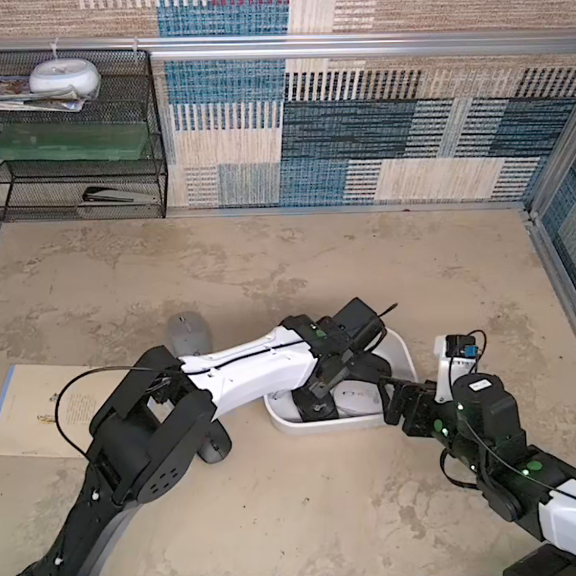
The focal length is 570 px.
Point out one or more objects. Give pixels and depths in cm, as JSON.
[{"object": "green board on shelf", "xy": [64, 142], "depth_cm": 98.6}, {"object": "black mesh shelf rack", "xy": [58, 134], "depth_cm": 109.0}]
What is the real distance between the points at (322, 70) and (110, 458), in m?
0.757
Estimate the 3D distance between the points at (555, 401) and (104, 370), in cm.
79.3
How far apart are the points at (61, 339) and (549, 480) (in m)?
0.790
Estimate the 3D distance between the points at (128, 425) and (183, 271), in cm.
58.8
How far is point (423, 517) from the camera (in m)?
0.839
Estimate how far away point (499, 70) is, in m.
1.025
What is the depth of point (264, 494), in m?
0.871
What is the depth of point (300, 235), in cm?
118.7
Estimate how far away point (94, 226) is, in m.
1.204
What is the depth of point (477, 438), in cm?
64.4
